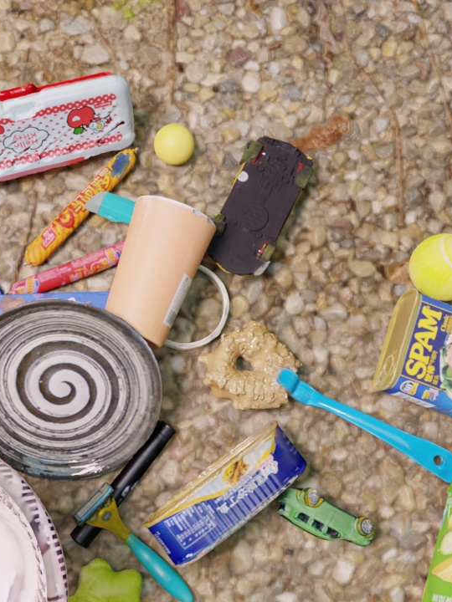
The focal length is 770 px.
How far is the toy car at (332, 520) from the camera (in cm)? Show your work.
Edge pixels: (281, 495), (370, 542)
Actual span ≈ 9.0 cm
Apparent span = √((370 − 281)² + (542 − 495)²) = 101 px
Distance from the camera = focal length × actual span / apparent span = 770 × 9.0 / 101 = 68.6 cm
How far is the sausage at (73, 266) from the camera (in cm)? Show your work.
Edge pixels: (9, 292), (122, 249)
Actual span ≈ 11.6 cm
Apparent span = √((122 − 9)² + (292 − 249)²) = 121 px
Distance from the camera = focal length × actual span / apparent span = 770 × 11.6 / 121 = 73.8 cm
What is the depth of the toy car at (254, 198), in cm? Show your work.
Edge pixels: (288, 143), (226, 272)
Actual span ≈ 14.0 cm
Apparent span = √((288 − 226)² + (272 − 143)²) = 143 px
Distance from the camera = focal length × actual span / apparent span = 770 × 14.0 / 143 = 75.4 cm
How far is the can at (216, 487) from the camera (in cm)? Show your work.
Edge pixels: (163, 548), (292, 443)
Actual span ≈ 14.6 cm
Apparent span = √((292 − 163)² + (548 − 443)²) = 166 px
Distance from the camera = focal length × actual span / apparent span = 770 × 14.6 / 166 = 67.7 cm
